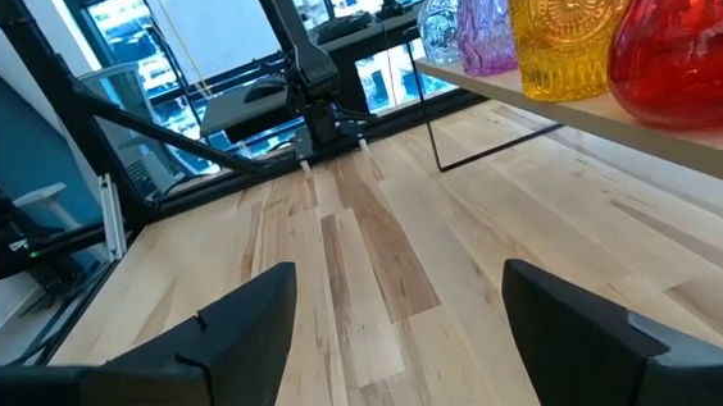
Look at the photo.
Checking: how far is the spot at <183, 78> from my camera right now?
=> around 327.3 centimeters
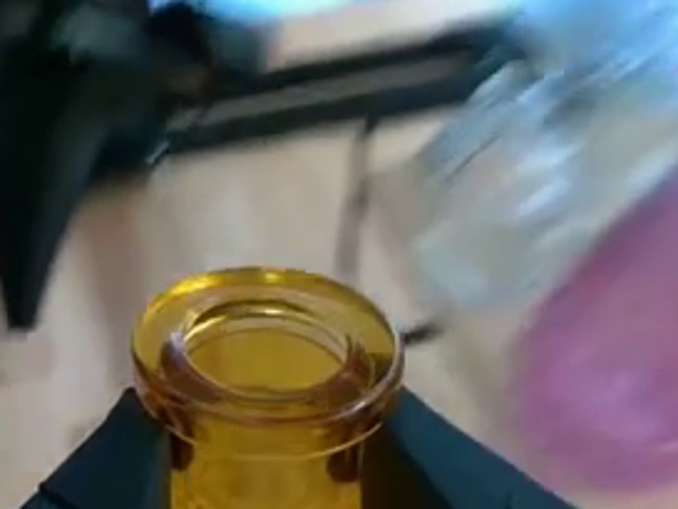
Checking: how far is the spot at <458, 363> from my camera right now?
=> around 49.8 centimeters
